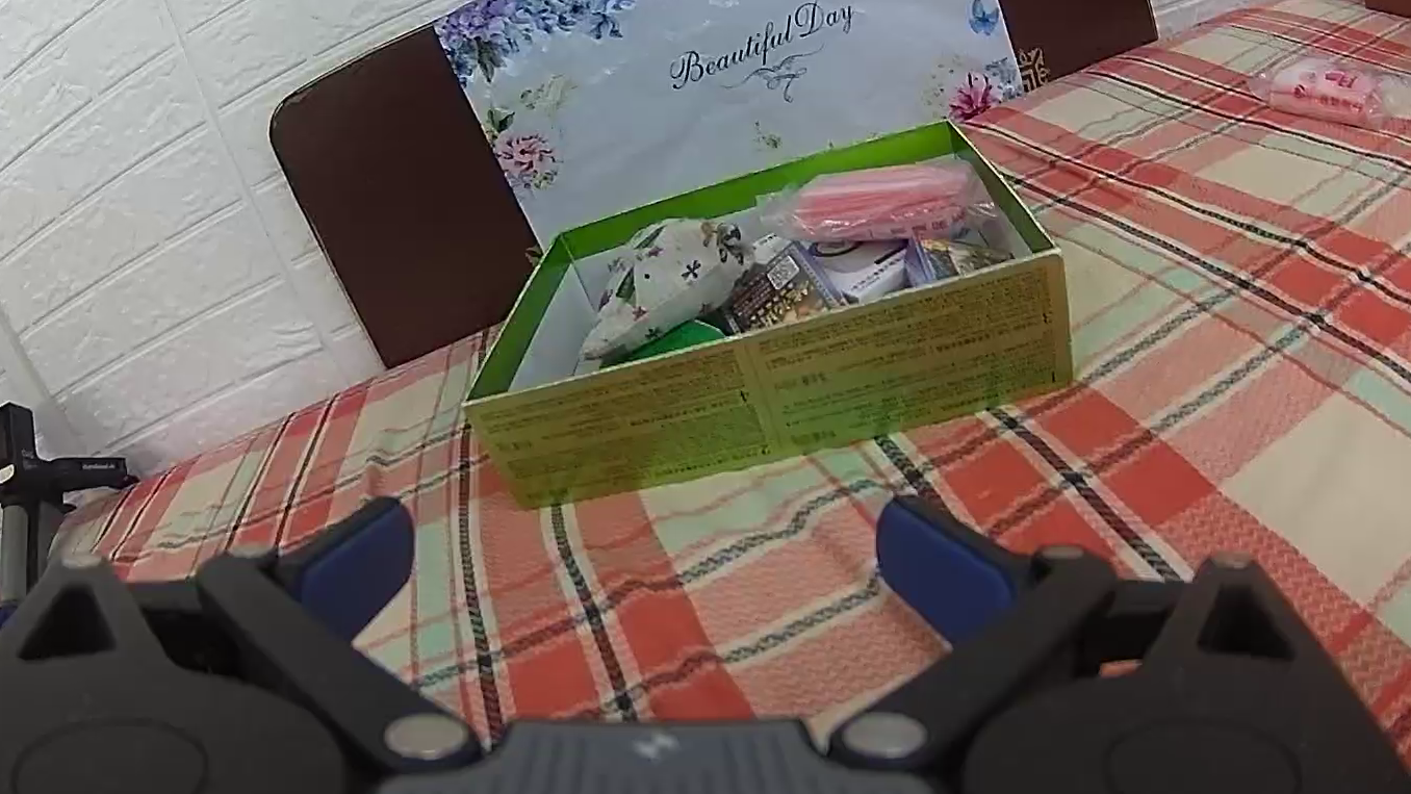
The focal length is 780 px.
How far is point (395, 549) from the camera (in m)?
0.12
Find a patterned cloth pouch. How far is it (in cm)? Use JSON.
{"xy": [672, 276], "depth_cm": 38.5}
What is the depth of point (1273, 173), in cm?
36.6
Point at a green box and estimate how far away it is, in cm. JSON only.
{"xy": [781, 401], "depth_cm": 32.6}
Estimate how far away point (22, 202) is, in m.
0.54
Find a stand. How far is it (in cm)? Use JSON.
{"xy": [27, 474], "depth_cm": 50.7}
